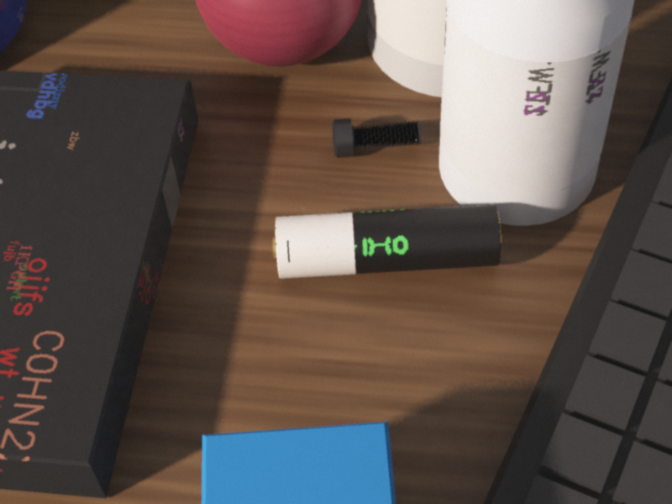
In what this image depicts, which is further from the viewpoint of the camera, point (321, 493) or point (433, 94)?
point (433, 94)

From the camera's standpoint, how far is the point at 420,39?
1.210 feet

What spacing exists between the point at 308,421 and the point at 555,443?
0.068m

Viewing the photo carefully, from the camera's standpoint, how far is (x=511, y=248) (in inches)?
13.73

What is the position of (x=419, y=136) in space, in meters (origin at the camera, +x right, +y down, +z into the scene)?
(0.027, -0.037, 0.366)

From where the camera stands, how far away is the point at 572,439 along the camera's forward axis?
0.957ft

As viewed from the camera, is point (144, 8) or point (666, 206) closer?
point (666, 206)

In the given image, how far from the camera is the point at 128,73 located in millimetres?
400

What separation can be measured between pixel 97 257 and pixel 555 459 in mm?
138

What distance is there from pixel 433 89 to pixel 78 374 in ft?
0.508

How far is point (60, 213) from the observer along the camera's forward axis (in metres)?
0.337

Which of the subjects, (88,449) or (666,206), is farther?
(666,206)

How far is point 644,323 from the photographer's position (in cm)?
31.1

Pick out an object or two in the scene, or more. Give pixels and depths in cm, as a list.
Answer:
- bolt (371, 135): 36.6 cm

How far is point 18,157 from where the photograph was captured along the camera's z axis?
0.351 meters

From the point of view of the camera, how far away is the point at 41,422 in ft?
0.973

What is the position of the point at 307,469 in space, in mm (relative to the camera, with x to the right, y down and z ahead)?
(-7, 49, 261)

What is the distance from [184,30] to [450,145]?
12.0 cm
